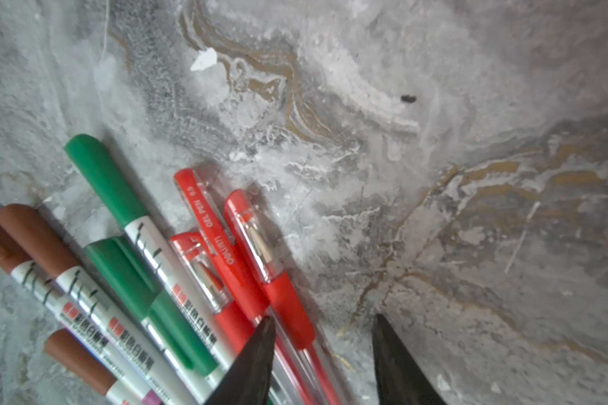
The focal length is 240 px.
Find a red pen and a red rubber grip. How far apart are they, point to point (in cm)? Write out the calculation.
Red pen: pixel (255, 246), depth ≈ 9.6 cm
Red rubber grip: pixel (281, 293), depth ≈ 9.7 cm
Difference in the image plane ≈ 2.1 cm
Depth difference = 9.7 - 9.6 = 0.1 cm
Straight-line distance = √(difference in the image plane² + depth difference²) = √(2.1² + 0.1²) = 2.1 cm
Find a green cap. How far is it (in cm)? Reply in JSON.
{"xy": [88, 154], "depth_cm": 10.3}
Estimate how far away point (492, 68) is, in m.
0.078
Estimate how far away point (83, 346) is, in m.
0.124
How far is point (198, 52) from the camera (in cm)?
9.7
